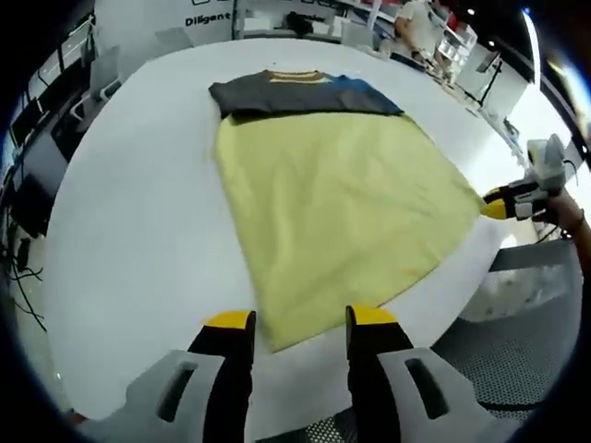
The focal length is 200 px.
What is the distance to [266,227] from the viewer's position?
155mm

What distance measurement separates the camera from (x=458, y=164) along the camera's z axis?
0.278 m

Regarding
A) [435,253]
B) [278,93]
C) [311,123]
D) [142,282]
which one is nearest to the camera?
[142,282]

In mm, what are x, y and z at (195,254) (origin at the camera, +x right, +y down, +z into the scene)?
(-81, 25, 135)

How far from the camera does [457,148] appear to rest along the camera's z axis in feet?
1.052

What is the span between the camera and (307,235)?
157mm

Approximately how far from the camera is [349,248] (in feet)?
0.514

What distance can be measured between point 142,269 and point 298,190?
0.511ft

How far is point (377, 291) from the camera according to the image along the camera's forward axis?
0.142 m

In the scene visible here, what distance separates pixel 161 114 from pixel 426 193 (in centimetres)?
40.5

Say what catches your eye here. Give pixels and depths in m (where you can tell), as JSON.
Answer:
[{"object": "flat pale-yellow cloth garment", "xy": [336, 213], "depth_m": 0.171}, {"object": "white round counter", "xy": [129, 231]}]

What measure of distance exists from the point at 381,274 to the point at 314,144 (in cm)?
15.6

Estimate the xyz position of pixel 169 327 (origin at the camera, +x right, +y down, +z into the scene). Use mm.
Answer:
(-95, 77, 104)

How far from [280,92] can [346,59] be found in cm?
52.6

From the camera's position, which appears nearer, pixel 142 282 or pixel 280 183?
pixel 142 282

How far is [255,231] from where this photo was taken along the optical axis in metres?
0.152

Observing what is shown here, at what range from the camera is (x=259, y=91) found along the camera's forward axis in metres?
0.261

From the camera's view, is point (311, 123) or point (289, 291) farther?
point (311, 123)
